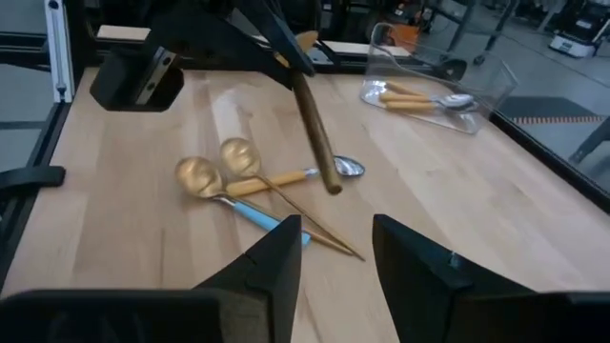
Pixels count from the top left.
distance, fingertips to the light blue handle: 221 mm
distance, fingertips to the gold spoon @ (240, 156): 266 mm
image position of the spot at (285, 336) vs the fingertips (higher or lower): lower
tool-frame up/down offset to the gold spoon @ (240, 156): down: 52 mm
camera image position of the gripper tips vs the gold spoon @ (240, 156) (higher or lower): lower
